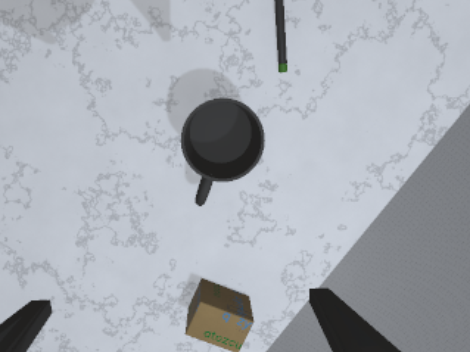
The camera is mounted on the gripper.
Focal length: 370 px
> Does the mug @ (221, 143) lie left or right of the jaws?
right
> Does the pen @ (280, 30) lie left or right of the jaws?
right
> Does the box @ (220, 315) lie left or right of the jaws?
right
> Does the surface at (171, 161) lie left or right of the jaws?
left
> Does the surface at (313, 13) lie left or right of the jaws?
right
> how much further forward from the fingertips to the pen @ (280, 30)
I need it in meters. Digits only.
0.317
